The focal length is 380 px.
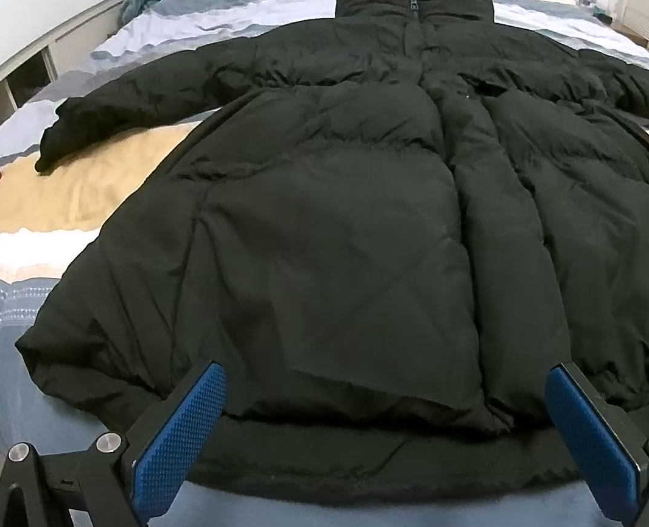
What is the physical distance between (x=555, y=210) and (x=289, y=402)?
0.176 meters

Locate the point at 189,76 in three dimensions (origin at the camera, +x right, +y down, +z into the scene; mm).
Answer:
(-182, -234, 418)

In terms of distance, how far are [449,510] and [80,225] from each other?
39.7 centimetres

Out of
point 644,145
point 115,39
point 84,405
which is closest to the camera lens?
point 84,405

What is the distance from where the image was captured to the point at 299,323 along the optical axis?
161mm

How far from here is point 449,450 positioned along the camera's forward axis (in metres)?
0.147

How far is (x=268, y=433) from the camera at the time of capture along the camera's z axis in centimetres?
15.6

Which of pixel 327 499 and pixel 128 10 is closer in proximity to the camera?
pixel 327 499

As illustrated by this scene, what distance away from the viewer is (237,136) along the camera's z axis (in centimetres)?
27.9

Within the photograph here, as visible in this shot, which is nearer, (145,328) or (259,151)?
(145,328)

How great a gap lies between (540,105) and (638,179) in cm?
10.7

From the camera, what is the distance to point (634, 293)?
5.96 inches

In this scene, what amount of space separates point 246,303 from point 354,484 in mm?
95

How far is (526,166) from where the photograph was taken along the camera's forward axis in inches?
8.88

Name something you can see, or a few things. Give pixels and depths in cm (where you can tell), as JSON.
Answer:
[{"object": "bed", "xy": [42, 191]}, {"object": "coat", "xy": [378, 205], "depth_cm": 18.9}]

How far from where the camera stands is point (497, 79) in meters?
0.344

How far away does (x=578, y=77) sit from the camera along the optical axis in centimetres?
31.2

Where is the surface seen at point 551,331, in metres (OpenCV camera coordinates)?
(0.100, 0.032, 0.143)
